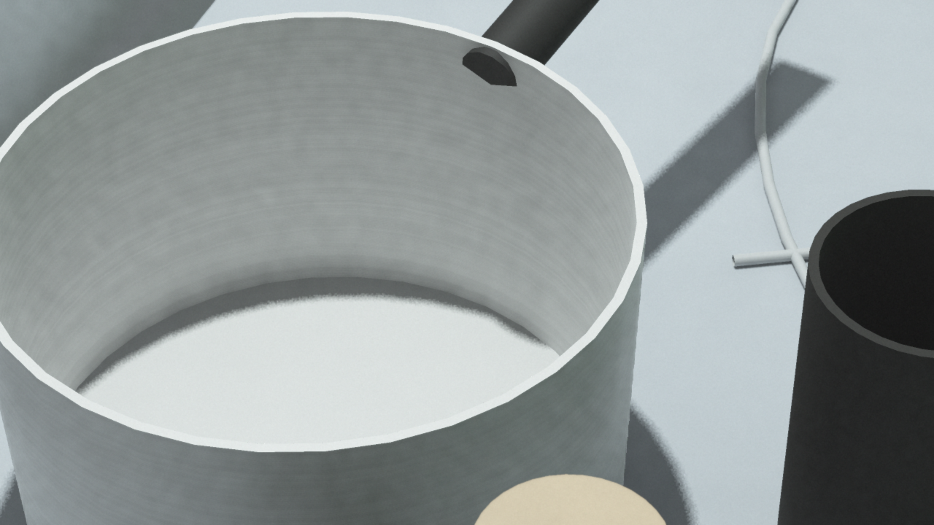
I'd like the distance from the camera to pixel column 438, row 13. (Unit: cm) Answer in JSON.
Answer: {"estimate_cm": 96.3}
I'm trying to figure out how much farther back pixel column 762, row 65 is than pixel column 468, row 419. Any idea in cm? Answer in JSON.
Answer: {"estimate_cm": 30.1}
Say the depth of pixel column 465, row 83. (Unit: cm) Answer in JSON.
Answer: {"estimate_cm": 76.7}
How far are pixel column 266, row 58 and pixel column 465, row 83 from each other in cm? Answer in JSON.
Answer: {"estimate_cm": 6.6}
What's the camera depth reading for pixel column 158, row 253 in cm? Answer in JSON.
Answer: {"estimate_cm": 80.2}
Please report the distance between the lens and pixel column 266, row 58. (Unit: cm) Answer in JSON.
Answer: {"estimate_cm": 77.2}
